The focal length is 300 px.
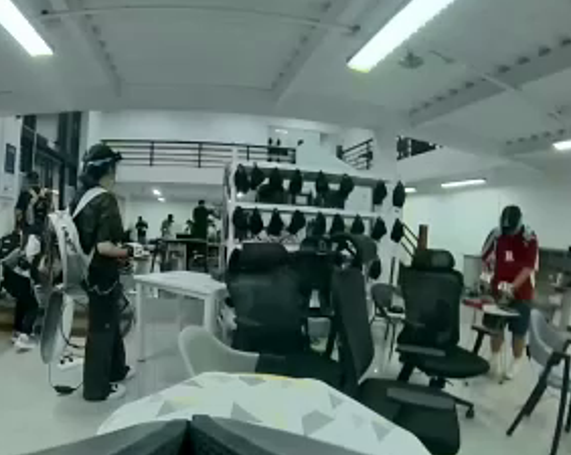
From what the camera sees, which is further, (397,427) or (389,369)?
(389,369)

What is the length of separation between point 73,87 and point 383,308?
171.69 inches

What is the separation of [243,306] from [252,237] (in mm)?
1356

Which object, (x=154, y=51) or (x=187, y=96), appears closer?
(x=154, y=51)

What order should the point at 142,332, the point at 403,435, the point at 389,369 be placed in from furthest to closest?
the point at 389,369, the point at 142,332, the point at 403,435

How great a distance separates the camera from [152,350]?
248.5cm

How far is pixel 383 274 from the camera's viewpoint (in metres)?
3.801

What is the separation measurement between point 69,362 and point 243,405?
2.058 metres

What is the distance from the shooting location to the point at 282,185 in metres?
3.210

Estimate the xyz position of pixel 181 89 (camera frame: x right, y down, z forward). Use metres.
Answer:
(-1.167, -1.702, 3.440)

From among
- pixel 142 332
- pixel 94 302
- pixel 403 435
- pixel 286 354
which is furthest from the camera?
pixel 142 332

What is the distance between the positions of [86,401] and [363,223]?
311.4 centimetres

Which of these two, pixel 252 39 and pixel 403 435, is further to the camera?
pixel 252 39

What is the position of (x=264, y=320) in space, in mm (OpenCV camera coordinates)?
(-117, 580, 1872)

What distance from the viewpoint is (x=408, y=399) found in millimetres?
993

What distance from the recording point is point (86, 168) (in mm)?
1491

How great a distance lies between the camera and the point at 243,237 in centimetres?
312.0

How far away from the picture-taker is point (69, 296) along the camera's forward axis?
138.2 centimetres

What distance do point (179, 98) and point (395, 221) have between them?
2917mm

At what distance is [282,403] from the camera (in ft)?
2.388

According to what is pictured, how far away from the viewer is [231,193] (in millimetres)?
3038

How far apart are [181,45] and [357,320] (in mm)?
2780

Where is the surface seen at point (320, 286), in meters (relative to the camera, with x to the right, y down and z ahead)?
(0.338, 0.534, 2.871)
